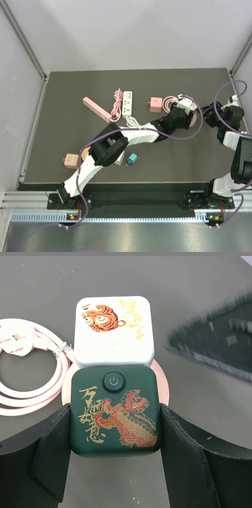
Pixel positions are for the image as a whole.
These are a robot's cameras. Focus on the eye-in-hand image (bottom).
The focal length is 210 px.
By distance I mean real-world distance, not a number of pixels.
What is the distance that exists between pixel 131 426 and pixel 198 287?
26.3 centimetres

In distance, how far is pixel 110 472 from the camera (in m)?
0.199

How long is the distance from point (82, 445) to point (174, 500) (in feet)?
0.187

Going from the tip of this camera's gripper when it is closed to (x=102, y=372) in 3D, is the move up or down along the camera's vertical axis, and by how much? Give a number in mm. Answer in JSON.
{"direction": "up", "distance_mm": 25}

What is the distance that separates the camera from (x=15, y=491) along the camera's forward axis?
0.207 feet

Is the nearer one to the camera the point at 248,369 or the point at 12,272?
the point at 248,369

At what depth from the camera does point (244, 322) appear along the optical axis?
0.105 metres

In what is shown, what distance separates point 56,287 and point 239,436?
28.8 cm

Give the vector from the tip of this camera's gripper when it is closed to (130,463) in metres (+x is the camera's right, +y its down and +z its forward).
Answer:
(0.012, 0.062, 0.056)

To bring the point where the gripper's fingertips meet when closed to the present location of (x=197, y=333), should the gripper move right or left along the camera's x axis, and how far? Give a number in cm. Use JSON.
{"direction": "right", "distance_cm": 4.7}

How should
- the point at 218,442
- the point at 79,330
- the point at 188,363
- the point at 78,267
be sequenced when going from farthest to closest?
the point at 78,267 > the point at 188,363 > the point at 79,330 > the point at 218,442

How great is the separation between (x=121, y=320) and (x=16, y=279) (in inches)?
8.03

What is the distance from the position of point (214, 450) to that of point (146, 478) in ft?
0.498

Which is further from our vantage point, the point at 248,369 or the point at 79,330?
the point at 79,330

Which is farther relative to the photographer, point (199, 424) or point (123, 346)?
point (199, 424)

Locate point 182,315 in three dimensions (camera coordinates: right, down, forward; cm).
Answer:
(7.5, -8.9, 27.9)

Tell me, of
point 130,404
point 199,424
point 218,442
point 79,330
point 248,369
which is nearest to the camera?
point 218,442

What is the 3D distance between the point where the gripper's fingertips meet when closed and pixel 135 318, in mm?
67

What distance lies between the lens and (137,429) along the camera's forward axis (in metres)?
0.122

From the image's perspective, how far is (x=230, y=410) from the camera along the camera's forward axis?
24.1 centimetres

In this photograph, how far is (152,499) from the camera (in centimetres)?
19.6

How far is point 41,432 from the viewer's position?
0.090m

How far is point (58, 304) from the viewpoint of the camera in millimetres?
258

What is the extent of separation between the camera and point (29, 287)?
10.28 inches

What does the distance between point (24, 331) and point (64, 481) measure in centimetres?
16.4

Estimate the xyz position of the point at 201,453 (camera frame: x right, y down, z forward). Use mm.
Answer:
(26, 25, 72)

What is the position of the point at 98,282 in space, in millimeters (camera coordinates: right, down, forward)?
(-38, -138, 280)
